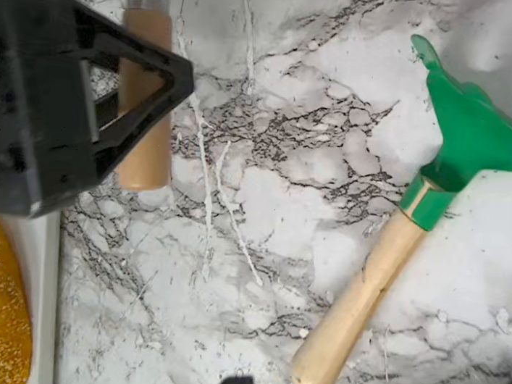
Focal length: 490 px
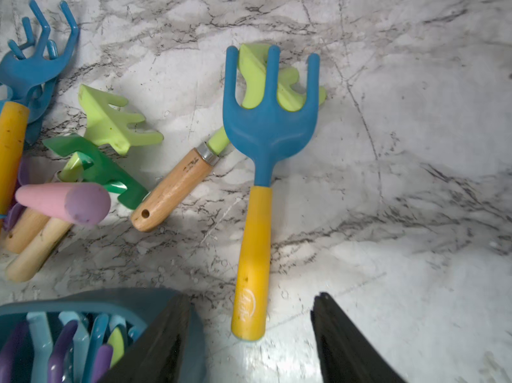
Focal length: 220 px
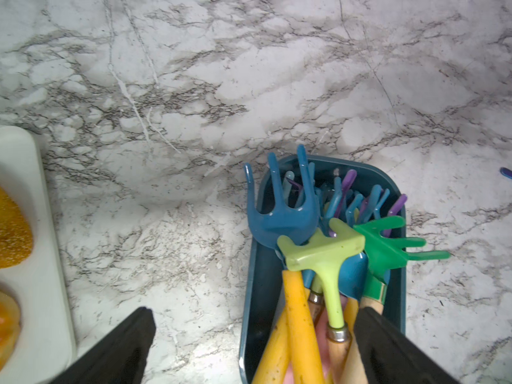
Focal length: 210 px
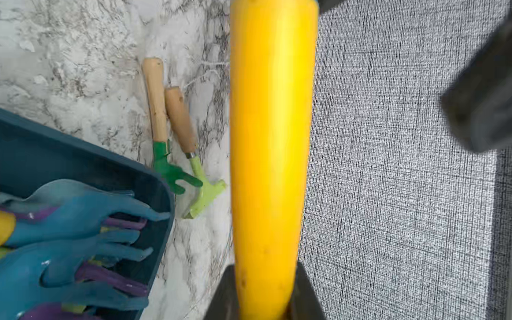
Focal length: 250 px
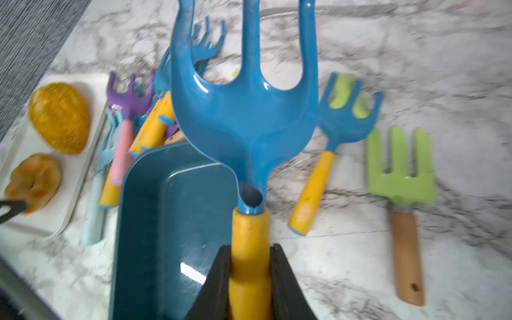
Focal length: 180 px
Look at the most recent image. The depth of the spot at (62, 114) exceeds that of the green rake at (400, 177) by 109 mm.
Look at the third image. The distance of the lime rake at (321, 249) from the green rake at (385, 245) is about 62 mm.
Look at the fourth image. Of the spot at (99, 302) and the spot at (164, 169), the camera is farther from the spot at (164, 169).
